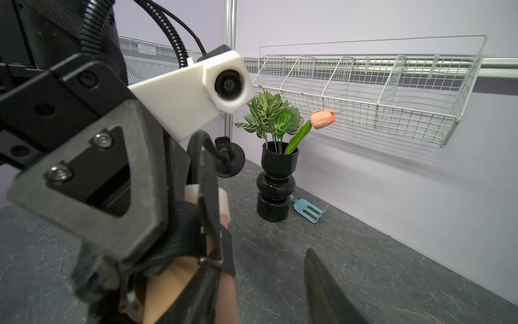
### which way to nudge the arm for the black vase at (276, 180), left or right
Right.

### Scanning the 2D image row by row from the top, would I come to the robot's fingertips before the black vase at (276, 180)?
No.

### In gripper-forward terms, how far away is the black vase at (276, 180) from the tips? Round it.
Roughly 32 centimeters.

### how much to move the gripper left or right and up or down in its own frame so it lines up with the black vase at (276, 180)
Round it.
Right by 4 centimeters, down by 16 centimeters.

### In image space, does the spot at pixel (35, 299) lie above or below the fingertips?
Below.

